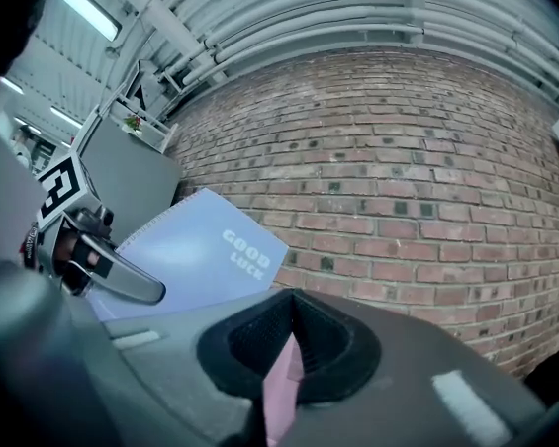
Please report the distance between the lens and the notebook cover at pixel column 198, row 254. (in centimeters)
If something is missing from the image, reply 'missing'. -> 16.9 centimeters.
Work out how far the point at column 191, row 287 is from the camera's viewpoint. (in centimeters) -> 15.2 centimeters.
